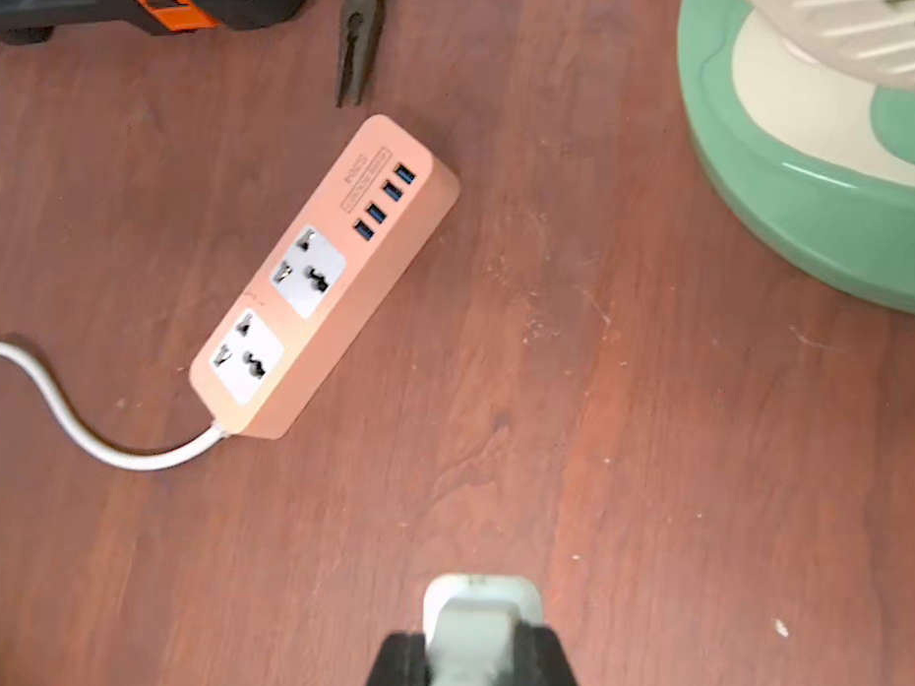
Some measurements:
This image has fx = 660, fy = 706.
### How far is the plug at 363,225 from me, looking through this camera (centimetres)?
32 cm.

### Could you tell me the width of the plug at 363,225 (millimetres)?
57 mm.

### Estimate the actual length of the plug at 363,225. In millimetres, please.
160 mm.

